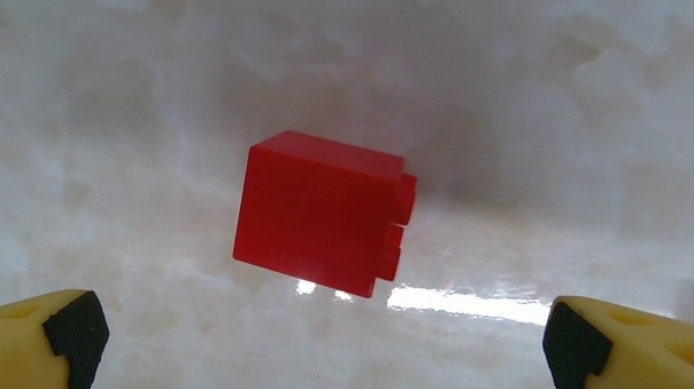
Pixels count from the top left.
In the end effector frame, the vertical misalignment between the approach axis and the red lego at pixel [324, 214] is eight millimetres up.
Seen from the camera, the red lego at pixel [324, 214] lies at a depth of one hundred thirteen millimetres.
